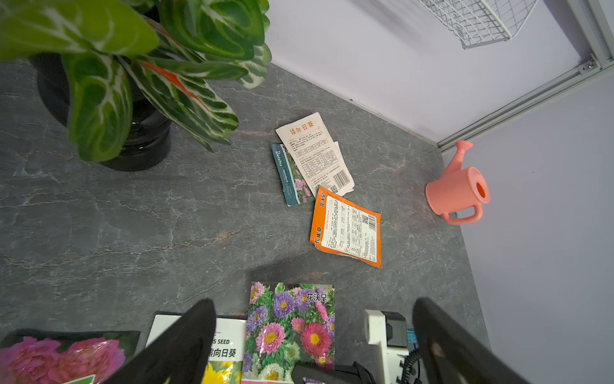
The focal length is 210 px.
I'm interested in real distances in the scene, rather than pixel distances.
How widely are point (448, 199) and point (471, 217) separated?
0.213 ft

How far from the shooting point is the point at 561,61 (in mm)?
526

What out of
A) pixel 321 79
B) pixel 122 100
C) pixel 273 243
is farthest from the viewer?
pixel 321 79

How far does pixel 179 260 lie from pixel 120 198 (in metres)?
0.101

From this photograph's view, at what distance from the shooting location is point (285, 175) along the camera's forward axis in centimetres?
39.2

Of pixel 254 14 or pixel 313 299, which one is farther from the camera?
pixel 313 299

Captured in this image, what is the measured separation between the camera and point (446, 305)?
51.7cm

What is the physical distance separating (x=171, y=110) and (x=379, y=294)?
0.440 metres

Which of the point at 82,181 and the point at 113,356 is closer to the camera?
the point at 113,356

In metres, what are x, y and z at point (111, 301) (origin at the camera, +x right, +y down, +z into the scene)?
(-0.216, 0.115, 0.234)

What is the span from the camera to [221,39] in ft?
0.405

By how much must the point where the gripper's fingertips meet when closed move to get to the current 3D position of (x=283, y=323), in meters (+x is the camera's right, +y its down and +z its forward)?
(-0.033, 0.106, 0.173)

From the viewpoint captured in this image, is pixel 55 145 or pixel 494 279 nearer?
pixel 55 145

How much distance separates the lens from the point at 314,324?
0.267m

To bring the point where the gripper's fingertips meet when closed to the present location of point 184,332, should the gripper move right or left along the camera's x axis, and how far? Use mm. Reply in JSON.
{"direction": "left", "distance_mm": 43}

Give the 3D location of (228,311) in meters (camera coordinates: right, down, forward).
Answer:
(-0.108, 0.152, 0.287)

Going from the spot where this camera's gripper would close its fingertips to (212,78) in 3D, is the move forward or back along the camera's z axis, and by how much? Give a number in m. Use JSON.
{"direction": "forward", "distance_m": 0.024}

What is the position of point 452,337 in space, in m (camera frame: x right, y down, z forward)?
(0.047, 0.045, 0.071)

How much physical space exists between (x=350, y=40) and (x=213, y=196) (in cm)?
40.3

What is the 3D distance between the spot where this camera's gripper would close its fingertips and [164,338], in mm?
54

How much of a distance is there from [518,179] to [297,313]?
722 millimetres

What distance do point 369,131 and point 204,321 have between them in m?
0.572

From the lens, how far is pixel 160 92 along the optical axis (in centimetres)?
11.1

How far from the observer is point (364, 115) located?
0.595 m

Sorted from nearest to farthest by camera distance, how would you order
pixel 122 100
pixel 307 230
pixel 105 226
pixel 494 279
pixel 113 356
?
pixel 122 100 → pixel 113 356 → pixel 105 226 → pixel 307 230 → pixel 494 279

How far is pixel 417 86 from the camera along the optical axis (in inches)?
22.40

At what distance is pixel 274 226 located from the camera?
14.07 inches
